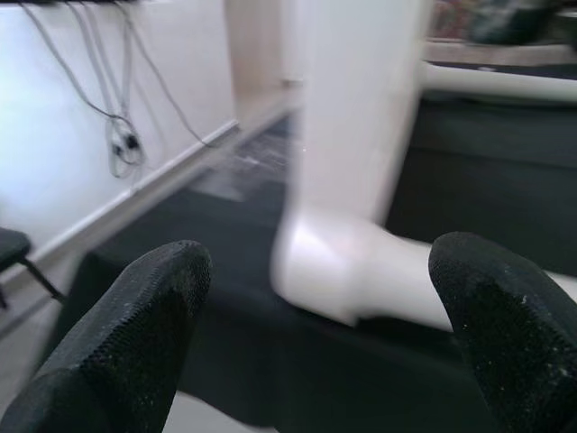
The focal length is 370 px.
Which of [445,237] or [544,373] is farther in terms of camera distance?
[445,237]

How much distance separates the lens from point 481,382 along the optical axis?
0.080 m

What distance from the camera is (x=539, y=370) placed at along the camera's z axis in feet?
0.206

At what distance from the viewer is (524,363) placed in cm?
6.6

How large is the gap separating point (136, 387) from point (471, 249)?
0.250ft

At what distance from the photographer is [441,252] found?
95 mm

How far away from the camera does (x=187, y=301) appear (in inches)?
3.36

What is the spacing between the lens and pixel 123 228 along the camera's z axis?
29.9 cm

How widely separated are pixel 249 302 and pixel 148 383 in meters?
0.172

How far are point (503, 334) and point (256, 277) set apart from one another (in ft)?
0.627

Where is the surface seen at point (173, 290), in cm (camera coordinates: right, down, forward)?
(-2.5, 1.7, 7.9)

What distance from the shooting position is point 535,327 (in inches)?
2.50

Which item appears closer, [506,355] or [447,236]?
[506,355]

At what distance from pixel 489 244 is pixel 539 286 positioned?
1.8 centimetres

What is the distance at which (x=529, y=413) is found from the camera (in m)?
0.065

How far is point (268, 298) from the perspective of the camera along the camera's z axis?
24.2cm

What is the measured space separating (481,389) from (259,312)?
0.547 feet

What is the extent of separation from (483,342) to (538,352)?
1.4 cm

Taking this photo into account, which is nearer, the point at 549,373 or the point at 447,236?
the point at 549,373

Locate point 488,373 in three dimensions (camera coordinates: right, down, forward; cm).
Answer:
(4.1, 3.3, 7.6)

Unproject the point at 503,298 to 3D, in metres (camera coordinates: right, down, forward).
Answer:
(0.041, 0.017, 0.071)
